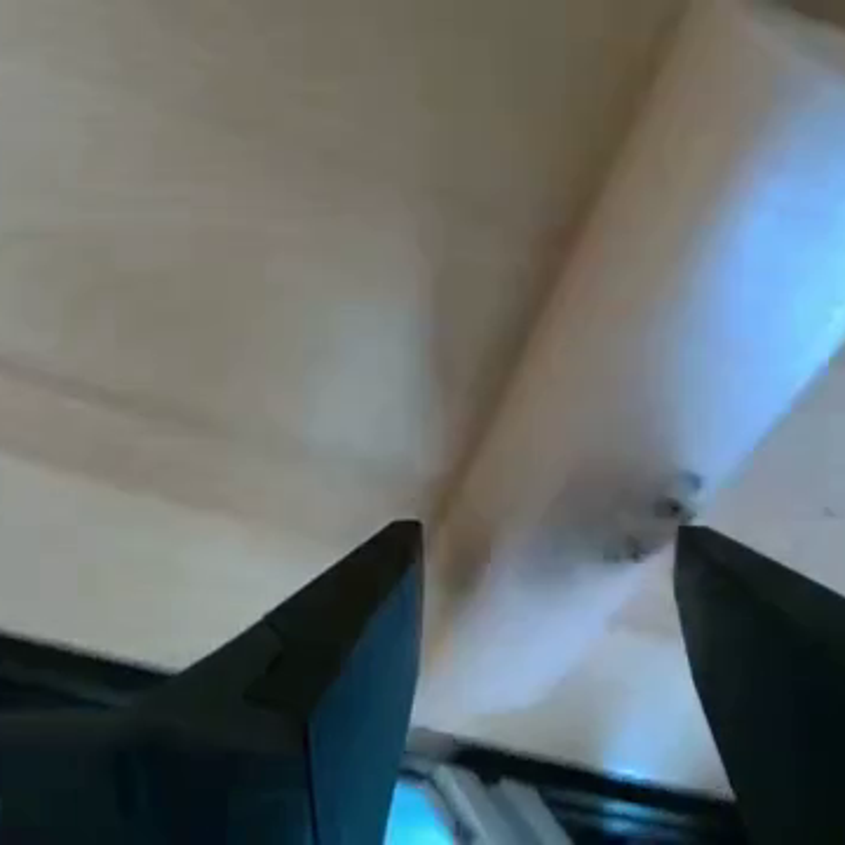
The tan wood block at 726,374 appears at a camera distance of 9.1 centimeters.
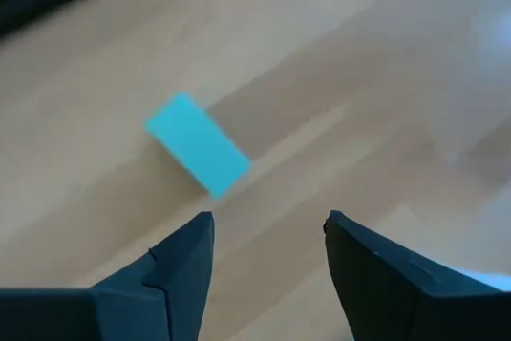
The mint block appears at a camera distance of 18.8 centimeters.
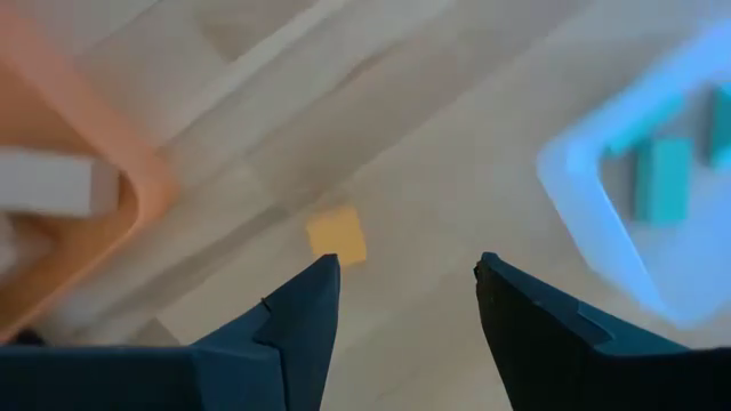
The small orange block at 337,235 appears at a camera distance of 21.6 centimeters.
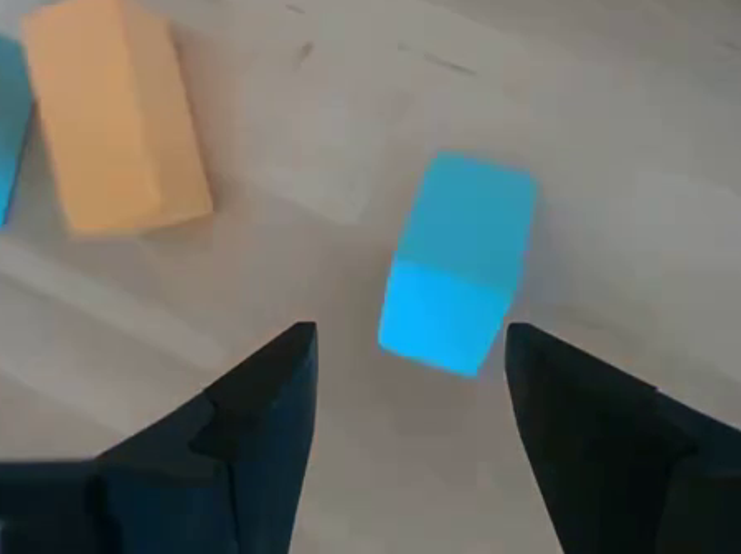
The mint block at 454,282 appears at a camera distance of 11.9 centimeters.
